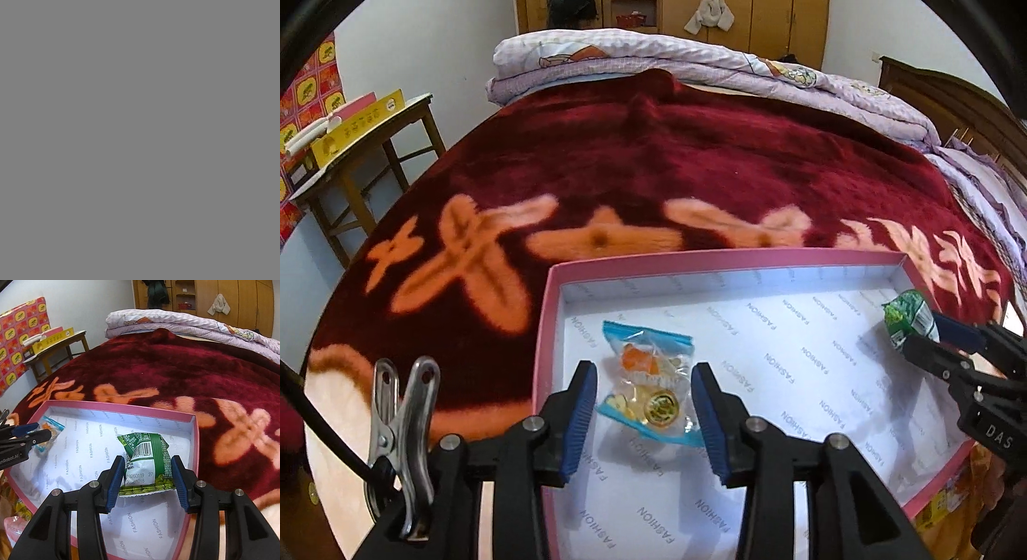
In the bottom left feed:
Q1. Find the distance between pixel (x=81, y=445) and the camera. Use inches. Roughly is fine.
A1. 7

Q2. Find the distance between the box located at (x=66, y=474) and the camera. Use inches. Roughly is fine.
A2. 6

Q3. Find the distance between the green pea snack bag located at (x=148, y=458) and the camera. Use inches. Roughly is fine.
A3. 4

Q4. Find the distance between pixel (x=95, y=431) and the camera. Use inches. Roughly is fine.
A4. 8

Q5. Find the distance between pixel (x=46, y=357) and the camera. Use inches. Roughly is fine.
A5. 32

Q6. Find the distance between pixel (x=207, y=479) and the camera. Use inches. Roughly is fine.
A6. 5

